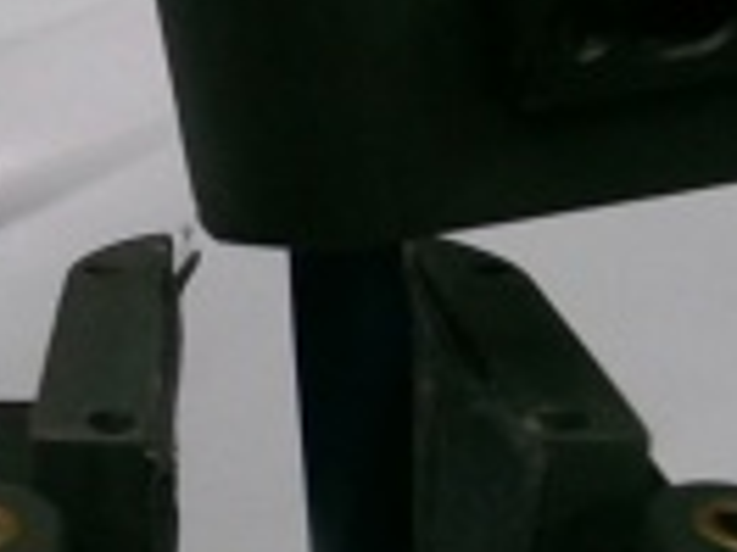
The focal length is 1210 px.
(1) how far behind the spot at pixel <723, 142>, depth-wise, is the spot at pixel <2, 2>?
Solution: About 0.261 m
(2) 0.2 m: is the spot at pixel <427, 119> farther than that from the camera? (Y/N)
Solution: N
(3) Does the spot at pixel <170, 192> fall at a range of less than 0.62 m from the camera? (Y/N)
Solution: Y
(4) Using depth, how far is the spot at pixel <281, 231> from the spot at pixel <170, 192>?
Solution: About 0.218 m
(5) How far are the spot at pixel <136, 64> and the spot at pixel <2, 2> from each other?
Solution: About 0.050 m
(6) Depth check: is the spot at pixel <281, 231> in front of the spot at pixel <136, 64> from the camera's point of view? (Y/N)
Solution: Y
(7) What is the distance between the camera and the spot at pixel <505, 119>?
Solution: About 0.069 m
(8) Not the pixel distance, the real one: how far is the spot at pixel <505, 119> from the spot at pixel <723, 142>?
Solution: About 0.012 m
